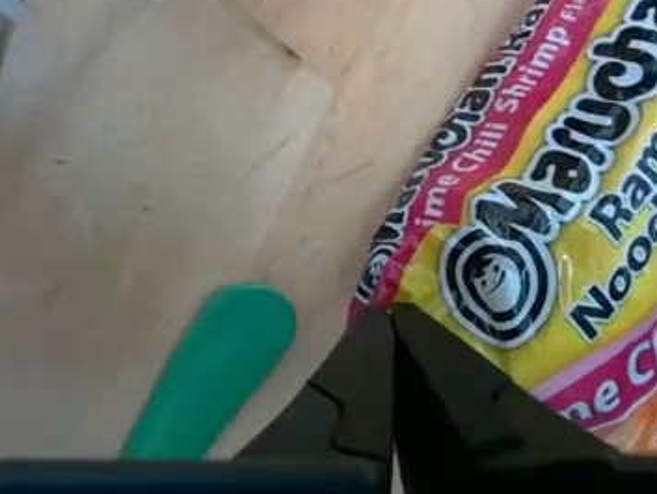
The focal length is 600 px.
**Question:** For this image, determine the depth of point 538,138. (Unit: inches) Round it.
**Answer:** That's 5 in.

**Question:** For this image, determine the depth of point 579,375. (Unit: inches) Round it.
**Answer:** That's 4 in.

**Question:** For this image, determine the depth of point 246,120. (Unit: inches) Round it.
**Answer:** That's 4 in.

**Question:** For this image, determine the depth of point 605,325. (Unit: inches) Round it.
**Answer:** That's 4 in.

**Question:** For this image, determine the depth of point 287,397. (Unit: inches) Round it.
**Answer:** That's 5 in.

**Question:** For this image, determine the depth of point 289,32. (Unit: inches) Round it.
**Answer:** That's 4 in.

